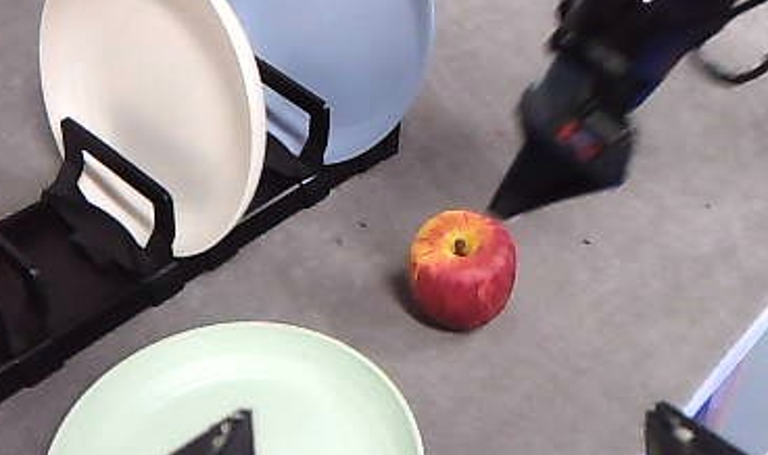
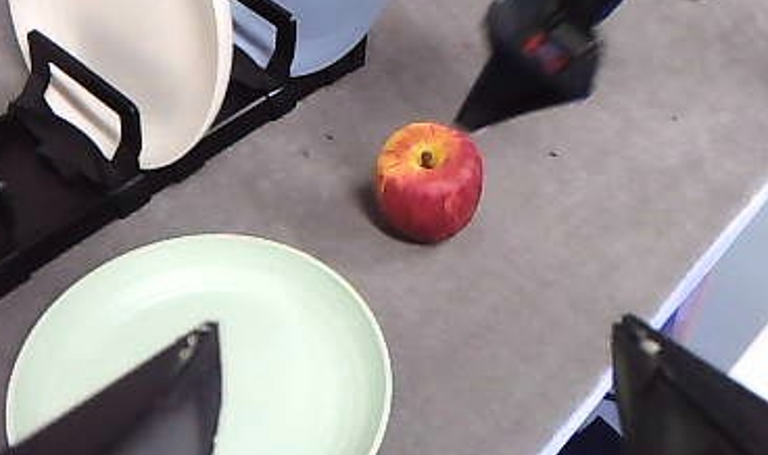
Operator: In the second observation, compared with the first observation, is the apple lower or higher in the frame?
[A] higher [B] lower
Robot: A
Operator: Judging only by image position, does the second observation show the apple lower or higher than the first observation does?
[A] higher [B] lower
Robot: A
